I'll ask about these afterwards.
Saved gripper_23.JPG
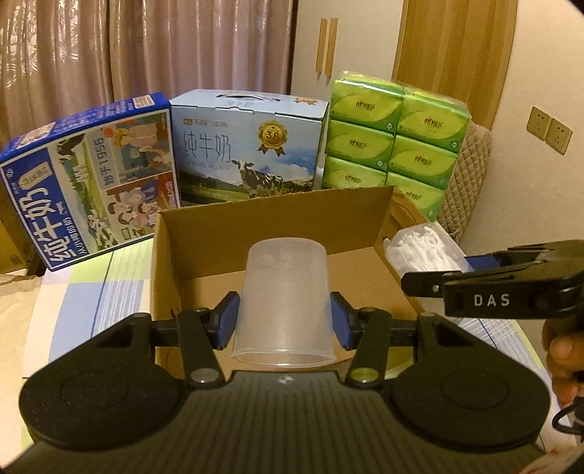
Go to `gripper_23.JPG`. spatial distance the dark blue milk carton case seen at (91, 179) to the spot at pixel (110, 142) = 6.2 cm
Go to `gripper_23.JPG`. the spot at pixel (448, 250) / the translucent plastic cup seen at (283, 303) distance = 15.6 cm
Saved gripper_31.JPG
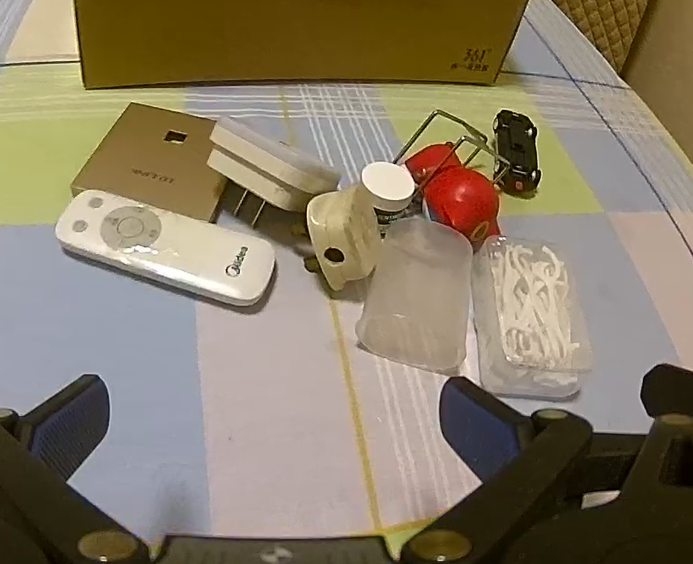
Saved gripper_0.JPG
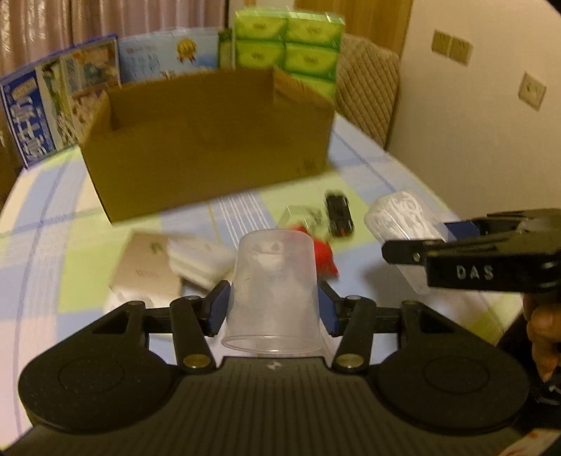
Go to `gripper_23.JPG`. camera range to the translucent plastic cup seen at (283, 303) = 13.1 cm
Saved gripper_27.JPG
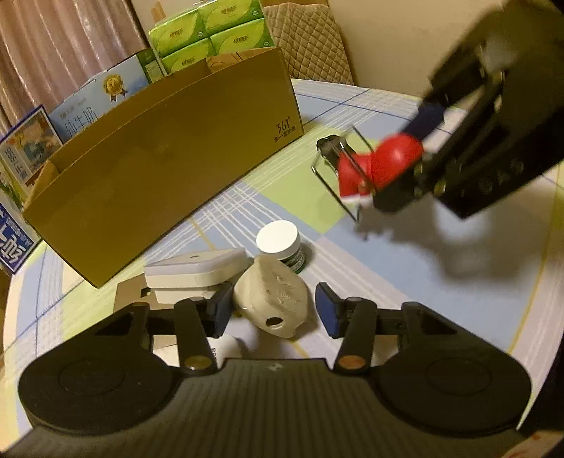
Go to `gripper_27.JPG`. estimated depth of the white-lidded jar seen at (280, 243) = 18.1 cm
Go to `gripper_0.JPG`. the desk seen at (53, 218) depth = 30.6 cm
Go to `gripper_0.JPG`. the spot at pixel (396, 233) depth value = 20.1 cm
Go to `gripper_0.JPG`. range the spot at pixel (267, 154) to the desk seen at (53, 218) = 35.5 cm
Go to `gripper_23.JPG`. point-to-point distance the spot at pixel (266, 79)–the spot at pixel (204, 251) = 119.3 cm
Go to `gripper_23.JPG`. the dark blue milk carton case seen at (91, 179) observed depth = 31.1 cm
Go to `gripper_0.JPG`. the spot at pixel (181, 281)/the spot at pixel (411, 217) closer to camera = the spot at pixel (411, 217)
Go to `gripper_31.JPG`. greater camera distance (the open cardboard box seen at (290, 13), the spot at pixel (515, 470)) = the open cardboard box seen at (290, 13)
